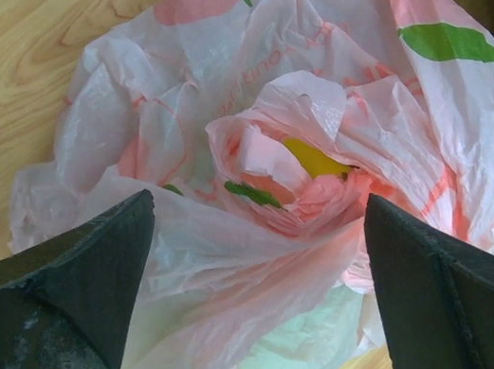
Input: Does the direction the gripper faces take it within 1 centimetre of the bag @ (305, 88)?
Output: no
